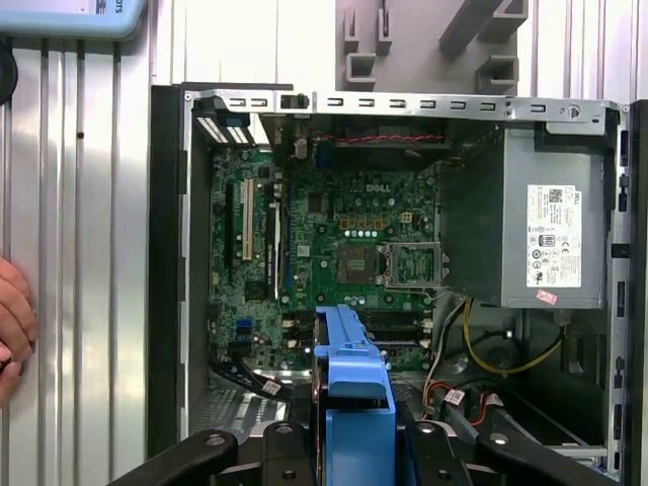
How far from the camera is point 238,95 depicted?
0.280 meters

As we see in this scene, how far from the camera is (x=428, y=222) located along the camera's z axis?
17.39 inches

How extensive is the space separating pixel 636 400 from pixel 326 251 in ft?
0.952

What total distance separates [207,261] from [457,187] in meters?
0.267

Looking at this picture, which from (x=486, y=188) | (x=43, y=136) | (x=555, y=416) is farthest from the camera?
(x=43, y=136)

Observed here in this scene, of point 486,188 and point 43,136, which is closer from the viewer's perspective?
point 486,188

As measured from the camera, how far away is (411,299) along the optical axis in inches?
17.41

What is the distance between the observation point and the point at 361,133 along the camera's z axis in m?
0.300

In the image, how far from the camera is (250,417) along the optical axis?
36.3 centimetres

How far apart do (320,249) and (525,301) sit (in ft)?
0.691

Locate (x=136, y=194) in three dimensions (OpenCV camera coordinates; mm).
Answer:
(-210, -60, 453)

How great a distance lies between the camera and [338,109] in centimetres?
28.3

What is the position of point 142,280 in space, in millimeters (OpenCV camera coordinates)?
(-203, 38, 453)

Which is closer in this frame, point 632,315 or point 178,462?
point 178,462

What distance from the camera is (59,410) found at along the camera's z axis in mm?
452

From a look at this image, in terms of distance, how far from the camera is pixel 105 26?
1.357ft

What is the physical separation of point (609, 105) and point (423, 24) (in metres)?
0.238

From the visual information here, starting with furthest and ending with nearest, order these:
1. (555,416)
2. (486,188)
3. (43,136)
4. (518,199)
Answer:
1. (43,136)
2. (555,416)
3. (486,188)
4. (518,199)

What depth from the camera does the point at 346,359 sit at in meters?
0.137

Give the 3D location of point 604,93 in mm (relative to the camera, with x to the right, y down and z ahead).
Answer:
(333, -181, 467)

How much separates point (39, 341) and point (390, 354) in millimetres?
394

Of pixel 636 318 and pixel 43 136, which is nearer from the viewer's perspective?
pixel 636 318

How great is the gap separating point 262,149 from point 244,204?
0.065 m
